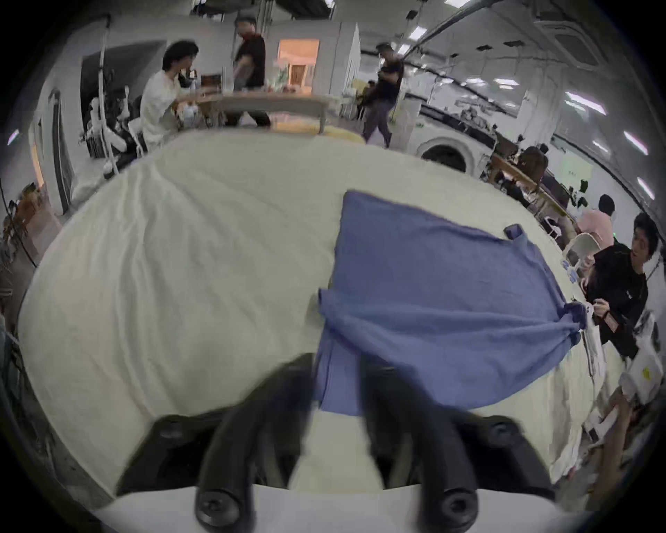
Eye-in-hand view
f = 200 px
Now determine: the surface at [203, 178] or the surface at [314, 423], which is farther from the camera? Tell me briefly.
I'd go with the surface at [203, 178].
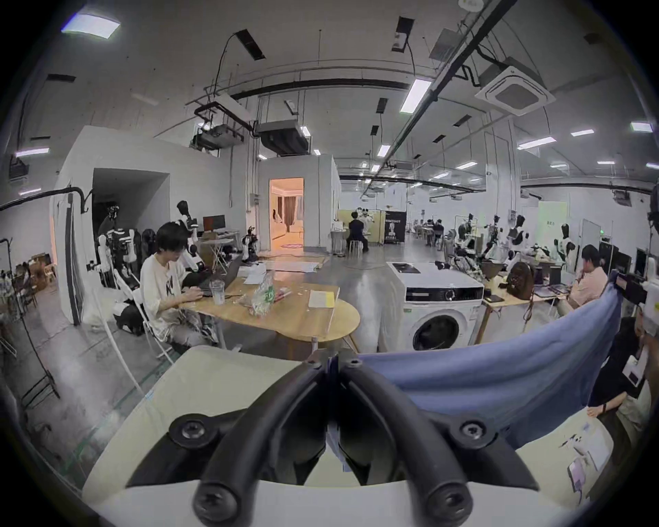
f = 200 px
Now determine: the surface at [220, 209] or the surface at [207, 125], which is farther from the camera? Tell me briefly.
I'd go with the surface at [220, 209].
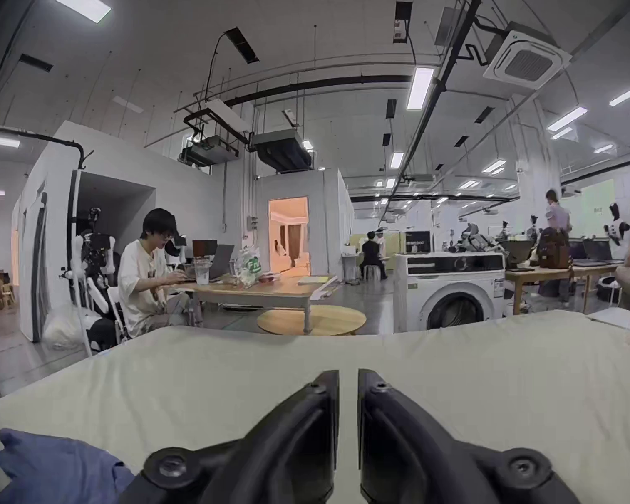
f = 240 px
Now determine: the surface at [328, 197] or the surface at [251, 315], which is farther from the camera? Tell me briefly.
I'd go with the surface at [328, 197].
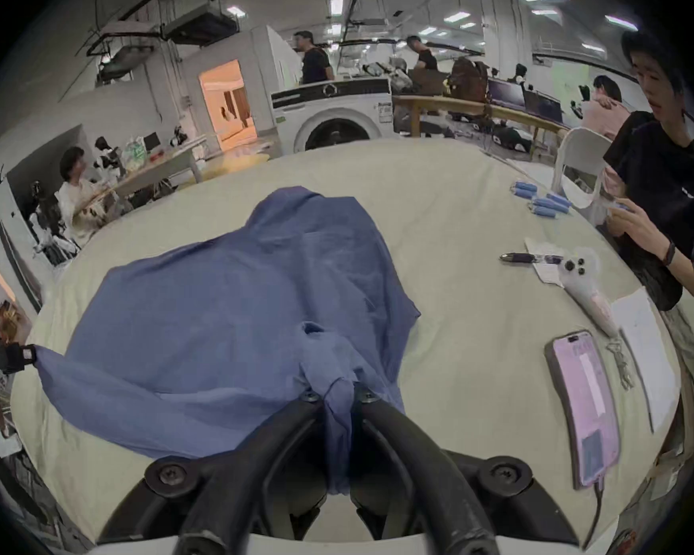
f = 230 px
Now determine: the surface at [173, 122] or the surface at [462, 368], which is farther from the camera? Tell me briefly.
I'd go with the surface at [173, 122].
